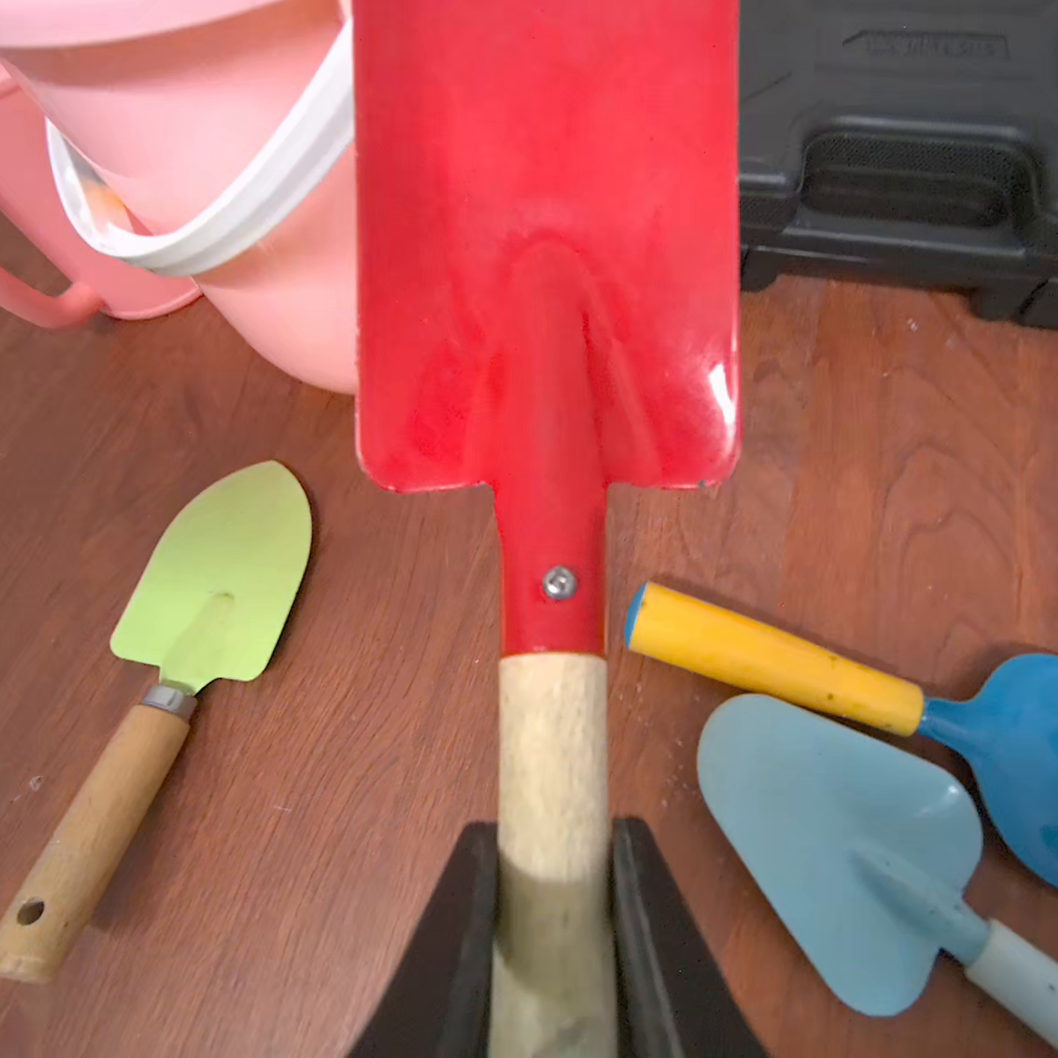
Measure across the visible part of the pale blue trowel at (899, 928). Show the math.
Actual size ≈ 6.1 cm
Edge pixels: (831, 988), (978, 861)
Size in the image = √((978 - 831)² + (988 - 861)²) = 194 px
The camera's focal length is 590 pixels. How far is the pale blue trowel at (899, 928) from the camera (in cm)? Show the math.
Distance from the camera = focal length × actual size / size in the image = 590 × 6.1 / 194 = 18.6 cm
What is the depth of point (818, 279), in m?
0.30
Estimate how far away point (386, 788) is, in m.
0.23
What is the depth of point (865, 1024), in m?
0.18
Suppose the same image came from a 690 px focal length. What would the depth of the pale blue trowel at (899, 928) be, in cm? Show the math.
Distance from the camera = focal length × actual size / size in the image = 690 × 6.1 / 194 = 21.7 cm
